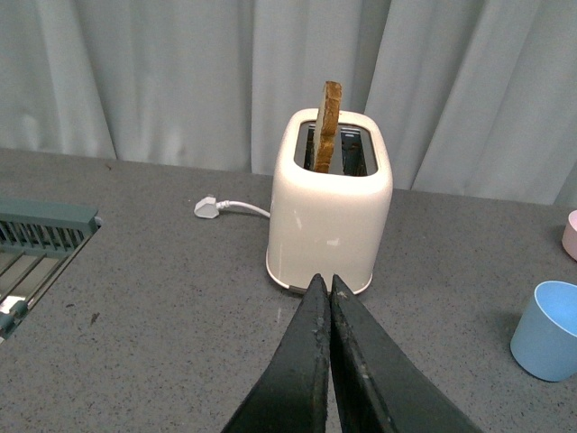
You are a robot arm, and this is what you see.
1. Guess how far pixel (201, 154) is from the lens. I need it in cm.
around 69.0cm
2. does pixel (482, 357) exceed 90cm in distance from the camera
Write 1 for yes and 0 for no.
0
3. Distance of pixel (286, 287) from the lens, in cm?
around 43.2cm
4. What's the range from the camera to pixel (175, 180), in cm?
around 65.3cm
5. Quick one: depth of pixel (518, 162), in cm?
around 62.6cm
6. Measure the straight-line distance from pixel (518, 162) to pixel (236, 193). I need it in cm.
around 49.8cm
